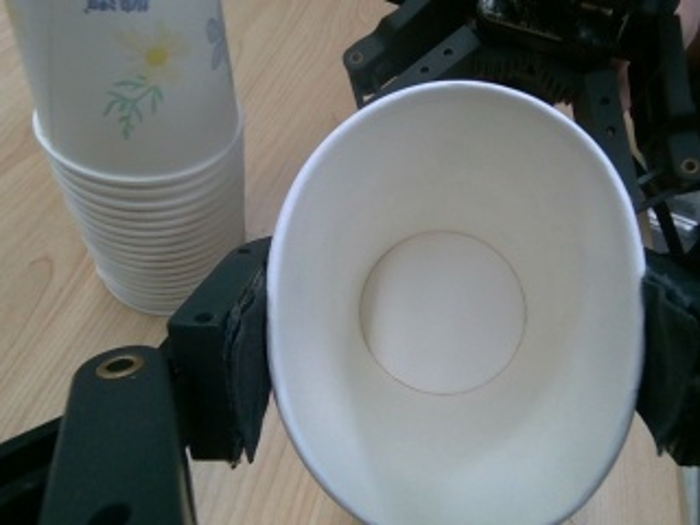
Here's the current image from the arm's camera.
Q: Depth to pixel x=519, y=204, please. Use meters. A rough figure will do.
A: 0.11m
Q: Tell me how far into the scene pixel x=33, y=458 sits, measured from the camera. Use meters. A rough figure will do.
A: 0.07m
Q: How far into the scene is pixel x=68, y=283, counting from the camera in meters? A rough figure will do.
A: 0.25m
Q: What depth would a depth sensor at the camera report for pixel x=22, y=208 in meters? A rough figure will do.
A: 0.27m
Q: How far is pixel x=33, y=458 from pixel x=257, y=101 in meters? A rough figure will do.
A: 0.32m
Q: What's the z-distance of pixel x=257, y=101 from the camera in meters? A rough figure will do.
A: 0.35m
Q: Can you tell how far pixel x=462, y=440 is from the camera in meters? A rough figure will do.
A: 0.10m
